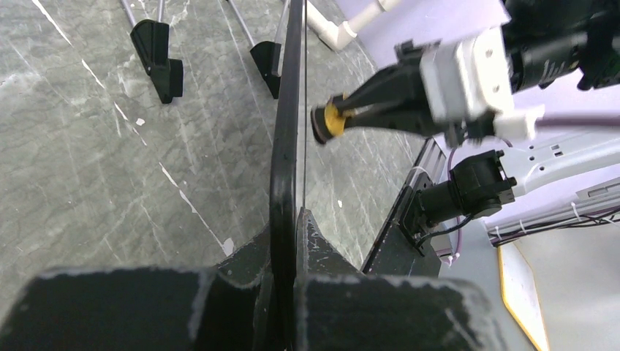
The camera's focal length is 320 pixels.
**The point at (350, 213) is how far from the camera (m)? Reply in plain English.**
Relative to the camera, the point at (350, 213) sits at a depth of 0.412 m.

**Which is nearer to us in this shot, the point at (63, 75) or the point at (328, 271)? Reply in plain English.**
Of the two, the point at (63, 75) and the point at (328, 271), the one nearest the camera is the point at (328, 271).

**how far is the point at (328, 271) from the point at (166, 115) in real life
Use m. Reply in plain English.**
Taking depth into account, the point at (166, 115) and the point at (328, 271) are 0.251 m apart.

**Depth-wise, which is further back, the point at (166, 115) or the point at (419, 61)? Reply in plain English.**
In terms of distance to the camera, between the point at (166, 115) and the point at (419, 61) the larger belongs to the point at (166, 115).

